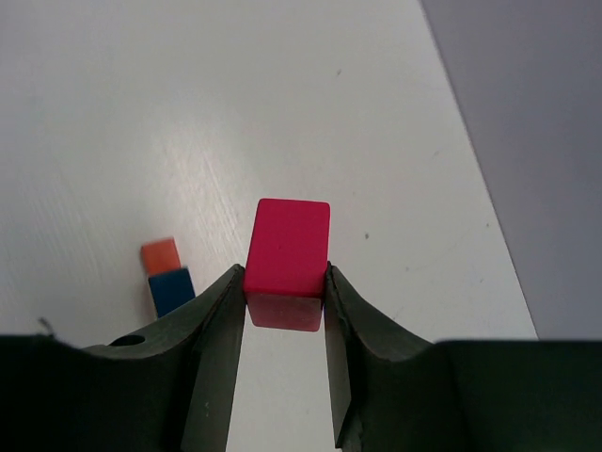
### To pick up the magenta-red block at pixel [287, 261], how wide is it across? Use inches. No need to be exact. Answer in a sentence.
To grasp the magenta-red block at pixel [287, 261], the gripper must open about 1in.

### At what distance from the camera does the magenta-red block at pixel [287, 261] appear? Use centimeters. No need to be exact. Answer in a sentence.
The magenta-red block at pixel [287, 261] is at a depth of 14cm.

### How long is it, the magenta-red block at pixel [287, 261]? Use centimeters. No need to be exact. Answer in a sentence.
The true length of the magenta-red block at pixel [287, 261], not its pixel size, is 6cm.

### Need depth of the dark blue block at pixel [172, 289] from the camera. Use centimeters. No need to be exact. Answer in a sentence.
From where the picture was taken, the dark blue block at pixel [172, 289] is about 29cm away.

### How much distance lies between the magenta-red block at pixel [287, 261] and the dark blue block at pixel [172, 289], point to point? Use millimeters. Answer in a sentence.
The real-world distance between the magenta-red block at pixel [287, 261] and the dark blue block at pixel [172, 289] is approximately 182mm.

